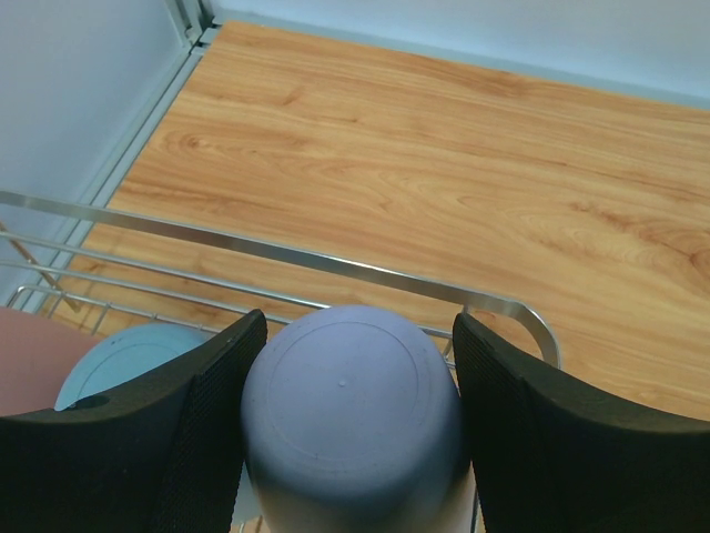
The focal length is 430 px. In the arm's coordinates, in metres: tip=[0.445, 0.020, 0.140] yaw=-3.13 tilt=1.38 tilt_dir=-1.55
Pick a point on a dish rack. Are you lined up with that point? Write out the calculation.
Dish rack: at (334, 263)
Going straight down, the gripper lands at: (361, 406)
Gap right in the image ~ -0.011 m
Gap up in the image ~ 0.033 m
Image right, in the arm's axes = (cos(yaw), sin(yaw)) = (cos(-3.13), sin(-3.13)) = (-1.000, -0.012)
Image up, in the arm's axes = (-sin(yaw), cos(yaw)) = (0.012, -1.000)
Move = gap right * image right + gap up * image up = -0.011 * (-1.000, -0.012) + 0.033 * (0.012, -1.000) = (0.011, -0.033) m
Target = tip + move = (0.445, 0.020) + (0.011, -0.033) = (0.456, -0.013) m
Distance to move = sqrt(0.011**2 + (-0.033)**2) = 0.035 m
Lined up (within 0.02 m)? 0.035 >= 0.02, so no
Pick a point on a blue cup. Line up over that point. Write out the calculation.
Blue cup: at (123, 355)
Going straight down, the gripper lands at: (361, 406)
Gap right in the image ~ -0.074 m
Gap up in the image ~ -0.014 m (as if seen from straight overhead; perspective puts the point's pixel above the landing spot)
Image right, in the arm's axes = (cos(yaw), sin(yaw)) = (cos(-3.13), sin(-3.13)) = (-1.000, -0.012)
Image up, in the arm's axes = (-sin(yaw), cos(yaw)) = (0.012, -1.000)
Move = gap right * image right + gap up * image up = -0.074 * (-1.000, -0.012) + (-0.014) * (0.012, -1.000) = (0.074, 0.015) m
Target = tip + move = (0.445, 0.020) + (0.074, 0.015) = (0.519, 0.035) m
Distance to move = sqrt(0.074**2 + 0.015**2) = 0.076 m
Lined up already (within 0.02 m)? 0.076 >= 0.02, so no
